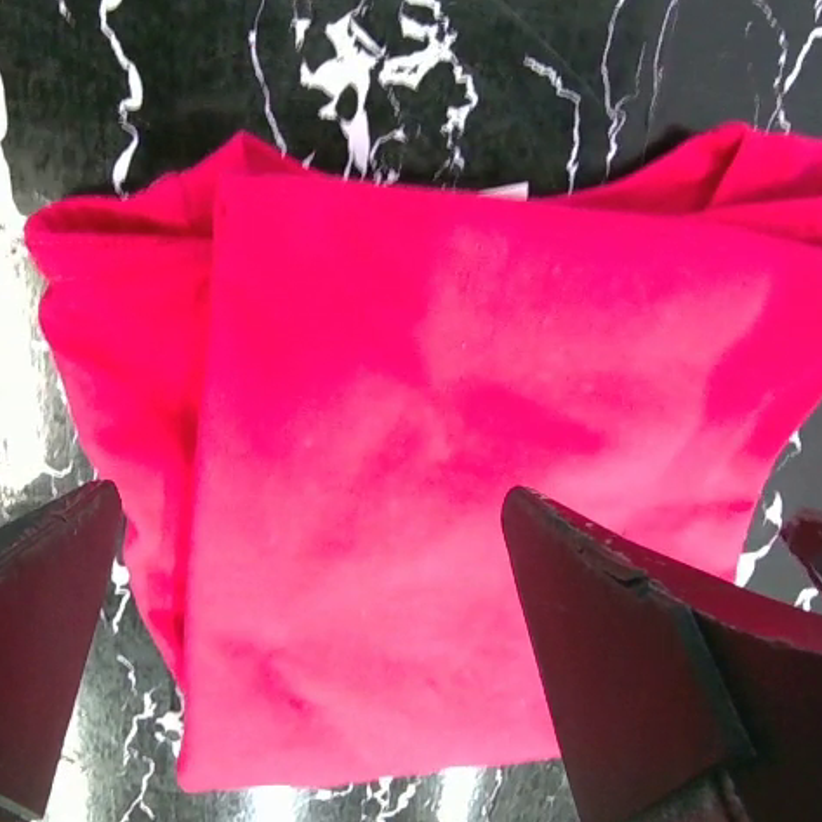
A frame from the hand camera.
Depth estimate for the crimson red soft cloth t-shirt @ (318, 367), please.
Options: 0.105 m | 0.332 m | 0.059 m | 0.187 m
0.187 m
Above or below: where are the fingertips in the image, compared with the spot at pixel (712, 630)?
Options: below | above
above
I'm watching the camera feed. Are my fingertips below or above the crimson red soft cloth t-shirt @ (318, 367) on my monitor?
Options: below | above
below
